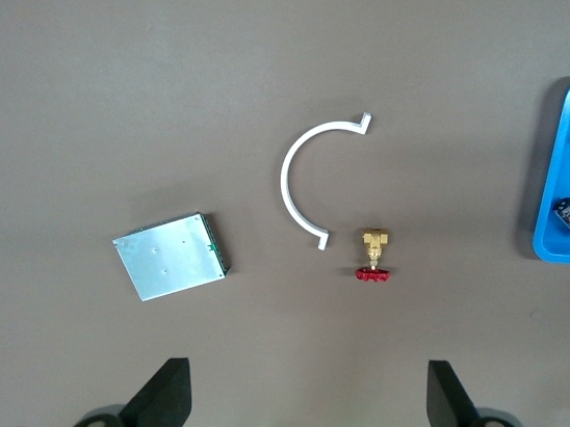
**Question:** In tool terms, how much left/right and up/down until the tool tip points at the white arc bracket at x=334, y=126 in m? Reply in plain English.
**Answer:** Centering the claw on the white arc bracket at x=334, y=126 means moving it 0.010 m to the right and 0.166 m up.

